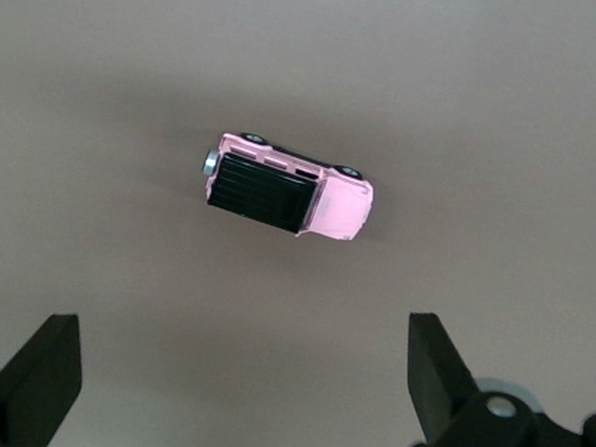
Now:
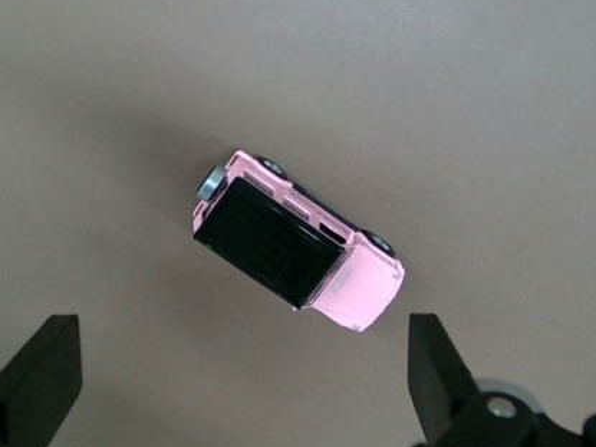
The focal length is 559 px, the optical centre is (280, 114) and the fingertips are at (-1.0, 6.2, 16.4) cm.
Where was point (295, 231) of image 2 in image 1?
[278, 180]
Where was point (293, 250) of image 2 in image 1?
[281, 194]
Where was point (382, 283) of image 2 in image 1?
[356, 201]
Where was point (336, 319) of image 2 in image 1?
[329, 235]
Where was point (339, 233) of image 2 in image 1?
[312, 172]
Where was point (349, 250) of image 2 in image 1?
[323, 183]
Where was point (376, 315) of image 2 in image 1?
[360, 225]
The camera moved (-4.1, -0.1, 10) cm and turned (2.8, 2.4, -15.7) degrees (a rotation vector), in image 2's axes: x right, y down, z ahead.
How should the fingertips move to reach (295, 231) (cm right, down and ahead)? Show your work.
In image 1: (278, 180)
Lens distortion: small
With the camera's turn undone = (278, 180) rotated by (-2.8, -2.4, 15.7) degrees = (233, 201)
Parallax in x = 233 - 295 = -62 px
Pixels from centre = 233 - 280 = -47 px
Depth = (focal length * move right - pixels from centre * move ahead) / parallax = (559 * (-4.1) - (-47) * 10) / (-62) = (-2291.9 - (-470)) / (-62) = -1821.9 / (-62) = 29.4 cm
Right of the camera = (x - centre x) * depth / focal length = (295 - 280) * 29.4 / 559 = 0.8 cm
Down from the camera = (y - centre y) * depth / focal length = (231 - 114) * 29.4 / 559 = 6.2 cm
From the fingertips = (right, down, depth) - fingertips = (0.8, 6.2, 29.4) - (-1.0, 6.2, 16.4) = (1.8, 0.0, 13.0) cm
If I closed now, would that point be between the fingertips? no
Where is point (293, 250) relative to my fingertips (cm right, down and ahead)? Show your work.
In image 1: (281, 194)
Lens distortion: small
With the camera's turn undone = (281, 194) rotated by (-2.8, -2.4, 15.7) degrees = (232, 216)
Parallax in x = 232 - 293 = -61 px
Pixels from centre = 232 - 280 = -48 px
Depth = (focal length * move right - pixels from centre * move ahead) / parallax = (559 * (-4.1) - (-48) * 10) / (-61) = (-2291.9 - (-480)) / (-61) = -1811.9 / (-61) = 29.7 cm
Right of the camera = (x - centre x) * depth / focal length = (293 - 280) * 29.7 / 559 = 0.7 cm
Down from the camera = (y - centre y) * depth / focal length = (250 - 114) * 29.7 / 559 = 7.2 cm
From the fingertips = (right, down, depth) - fingertips = (0.7, 7.2, 29.7) - (-1.0, 6.2, 16.4) = (1.7, 1.0, 13.3) cm
If I closed now, would that point be between the fingertips? no
